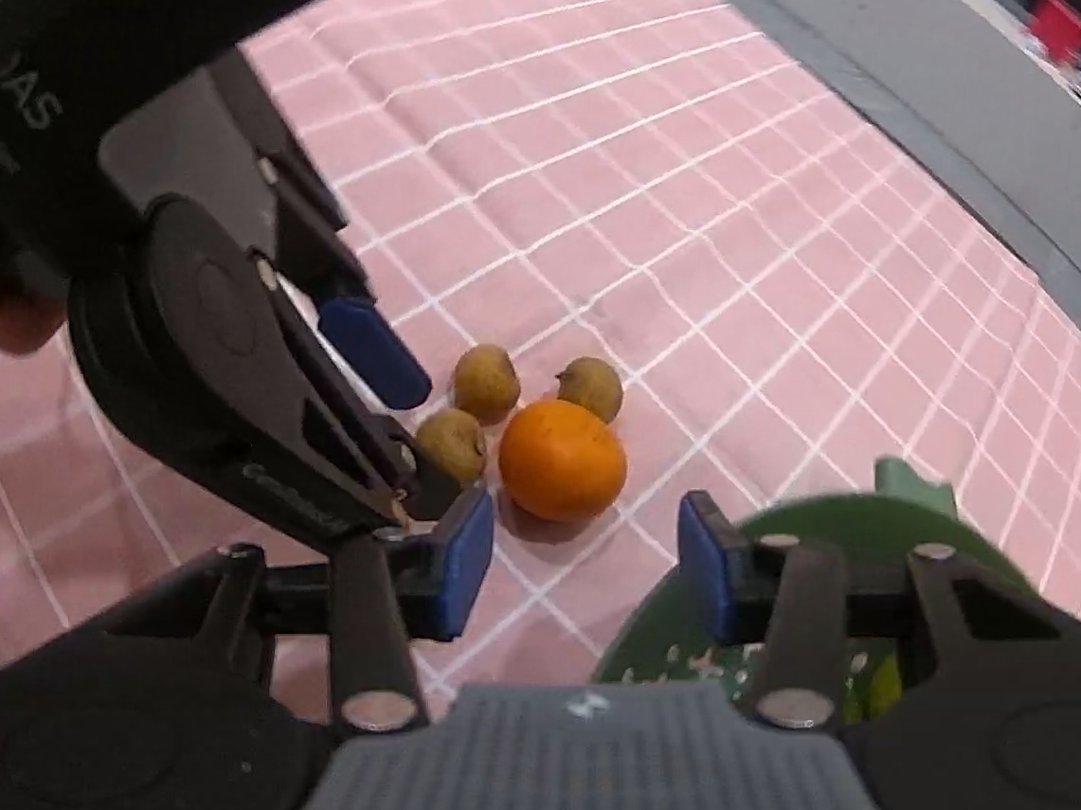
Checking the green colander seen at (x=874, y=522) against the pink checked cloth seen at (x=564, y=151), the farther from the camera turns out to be the pink checked cloth.
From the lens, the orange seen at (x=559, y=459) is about 9 inches away.
